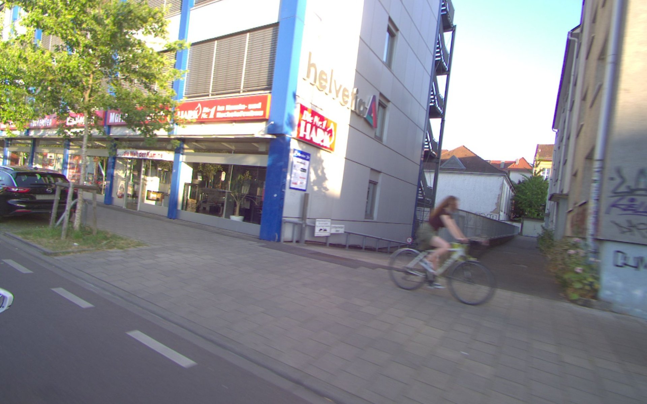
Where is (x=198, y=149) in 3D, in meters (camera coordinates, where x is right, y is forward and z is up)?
(-5.67, 14.85, 2.66)

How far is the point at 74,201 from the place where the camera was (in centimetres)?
814

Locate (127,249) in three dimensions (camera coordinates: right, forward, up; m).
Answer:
(-4.25, 7.16, -0.80)

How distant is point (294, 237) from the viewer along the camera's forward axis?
10.5 m

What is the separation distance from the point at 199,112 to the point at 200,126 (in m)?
0.45

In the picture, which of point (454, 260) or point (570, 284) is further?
point (570, 284)

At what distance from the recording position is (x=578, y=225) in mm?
9335

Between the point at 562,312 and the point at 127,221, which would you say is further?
the point at 127,221

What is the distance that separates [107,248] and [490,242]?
50.6ft

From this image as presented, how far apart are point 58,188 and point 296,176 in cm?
588

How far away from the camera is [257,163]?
10.7 meters

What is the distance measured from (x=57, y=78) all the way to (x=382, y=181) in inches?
494

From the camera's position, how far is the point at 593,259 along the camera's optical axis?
21.0 ft

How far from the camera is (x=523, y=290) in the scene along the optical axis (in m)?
6.93

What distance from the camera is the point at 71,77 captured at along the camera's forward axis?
6.90 meters

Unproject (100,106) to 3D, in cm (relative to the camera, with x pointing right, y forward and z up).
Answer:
(-529, 786, 237)

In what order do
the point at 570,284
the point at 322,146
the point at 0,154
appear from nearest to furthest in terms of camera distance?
the point at 570,284, the point at 322,146, the point at 0,154

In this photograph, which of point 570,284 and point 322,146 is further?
point 322,146

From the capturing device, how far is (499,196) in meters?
48.6

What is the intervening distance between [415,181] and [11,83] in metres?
19.5

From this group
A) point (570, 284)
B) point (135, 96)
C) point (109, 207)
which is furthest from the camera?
point (109, 207)

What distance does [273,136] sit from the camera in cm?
987

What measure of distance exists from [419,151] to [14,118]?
1906 centimetres
